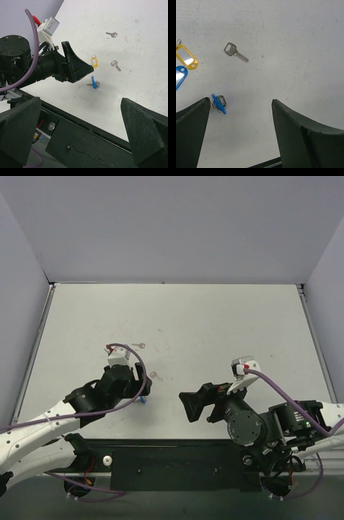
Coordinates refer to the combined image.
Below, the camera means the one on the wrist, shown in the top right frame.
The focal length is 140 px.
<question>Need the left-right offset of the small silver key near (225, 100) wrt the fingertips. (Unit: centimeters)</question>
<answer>3.2 cm left</answer>
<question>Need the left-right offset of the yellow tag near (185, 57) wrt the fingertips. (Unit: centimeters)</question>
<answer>9.9 cm left</answer>
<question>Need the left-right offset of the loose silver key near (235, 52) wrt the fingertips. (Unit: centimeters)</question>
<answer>1.4 cm left</answer>
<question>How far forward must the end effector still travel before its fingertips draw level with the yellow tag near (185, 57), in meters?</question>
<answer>About 0.104 m</answer>
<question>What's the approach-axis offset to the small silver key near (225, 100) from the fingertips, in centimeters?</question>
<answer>About 6.0 cm</answer>
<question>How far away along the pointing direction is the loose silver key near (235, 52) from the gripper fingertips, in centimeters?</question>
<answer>About 13.8 cm</answer>
